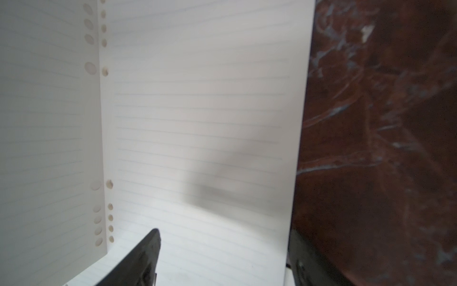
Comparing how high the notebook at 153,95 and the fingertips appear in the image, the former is higher.
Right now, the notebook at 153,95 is 9.6 cm from the gripper tips.
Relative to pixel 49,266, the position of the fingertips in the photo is higher.
